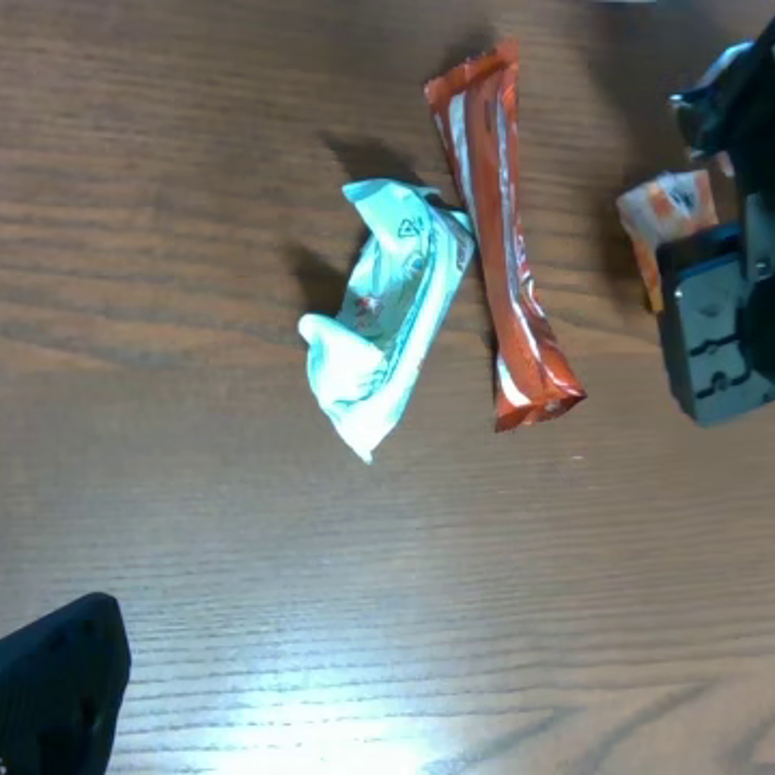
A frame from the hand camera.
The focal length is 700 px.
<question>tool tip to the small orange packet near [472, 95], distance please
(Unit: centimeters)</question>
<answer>28 centimeters</answer>
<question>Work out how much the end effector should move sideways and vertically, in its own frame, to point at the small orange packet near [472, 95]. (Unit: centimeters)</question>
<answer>right by 1 centimeter, then up by 5 centimeters</answer>
